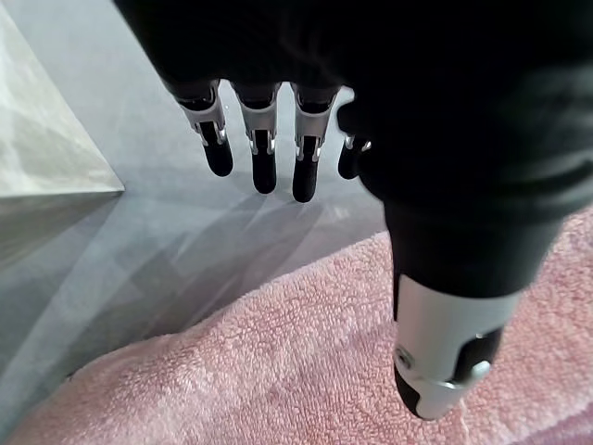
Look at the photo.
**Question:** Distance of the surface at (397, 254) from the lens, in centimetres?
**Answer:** The depth is 7.2 cm.

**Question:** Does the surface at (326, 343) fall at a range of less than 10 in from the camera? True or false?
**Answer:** true

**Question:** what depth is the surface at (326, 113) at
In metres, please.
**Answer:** Depth: 0.140 m.

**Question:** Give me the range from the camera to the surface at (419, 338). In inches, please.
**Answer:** Around 3.1 in.

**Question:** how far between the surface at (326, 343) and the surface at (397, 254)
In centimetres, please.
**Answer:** Roughly 10.5 cm.

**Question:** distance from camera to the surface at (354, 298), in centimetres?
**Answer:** Approximately 16.5 cm.

